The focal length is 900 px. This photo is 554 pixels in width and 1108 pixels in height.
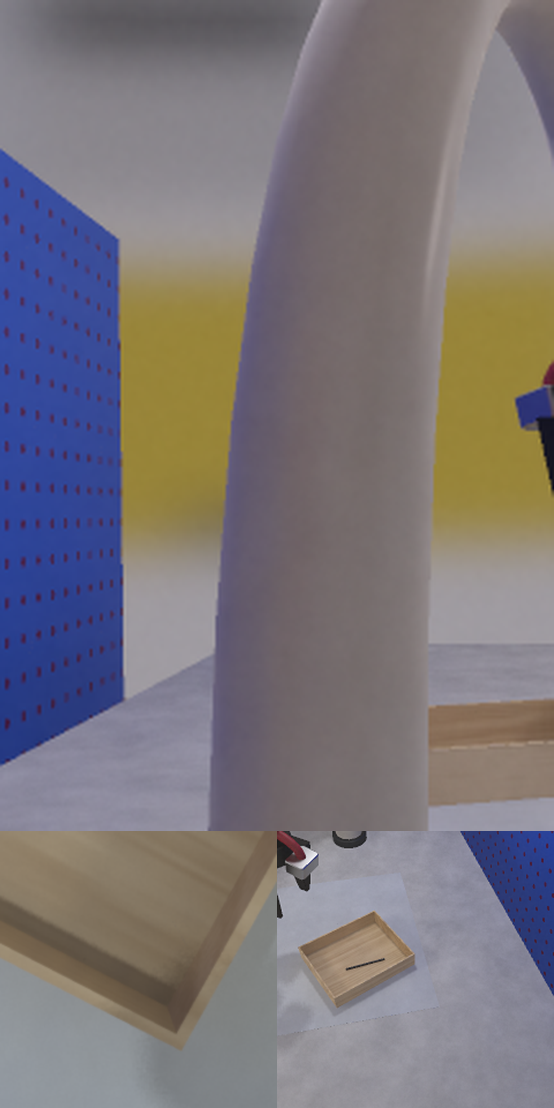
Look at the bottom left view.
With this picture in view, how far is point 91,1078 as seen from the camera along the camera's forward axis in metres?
0.24

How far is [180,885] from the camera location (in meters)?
0.23

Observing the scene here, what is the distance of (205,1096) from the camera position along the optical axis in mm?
240

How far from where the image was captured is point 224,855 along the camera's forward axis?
0.744 feet
